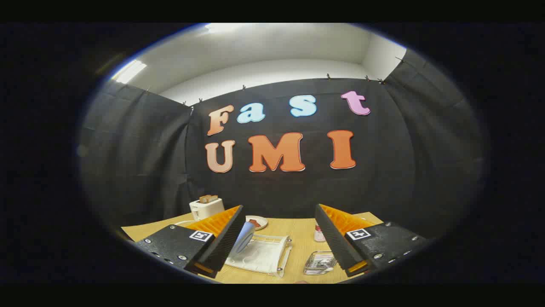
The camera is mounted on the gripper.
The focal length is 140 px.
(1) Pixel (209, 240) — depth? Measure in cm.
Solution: 6.4
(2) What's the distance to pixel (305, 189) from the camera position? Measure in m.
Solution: 0.728
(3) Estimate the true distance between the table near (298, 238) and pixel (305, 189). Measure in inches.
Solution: 12.4
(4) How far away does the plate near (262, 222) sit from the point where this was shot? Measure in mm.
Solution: 649
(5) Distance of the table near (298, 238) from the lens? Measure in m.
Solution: 0.492
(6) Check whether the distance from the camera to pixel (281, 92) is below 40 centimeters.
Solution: nope
